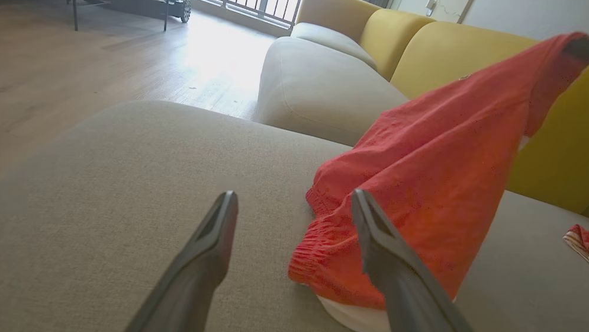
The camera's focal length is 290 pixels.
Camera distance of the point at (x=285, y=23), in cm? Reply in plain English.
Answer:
332 cm.
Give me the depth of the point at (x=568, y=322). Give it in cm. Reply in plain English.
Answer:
Around 29 cm.
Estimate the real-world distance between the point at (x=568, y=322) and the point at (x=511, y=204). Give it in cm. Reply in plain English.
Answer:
Straight line: 24 cm.
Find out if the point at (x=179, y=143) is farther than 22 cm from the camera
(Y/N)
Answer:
Y
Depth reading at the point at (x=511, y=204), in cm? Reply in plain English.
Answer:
It's about 49 cm away.
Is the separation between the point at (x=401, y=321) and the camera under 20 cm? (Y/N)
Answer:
Y
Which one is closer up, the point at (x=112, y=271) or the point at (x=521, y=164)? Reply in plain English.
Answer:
I'd say the point at (x=112, y=271).
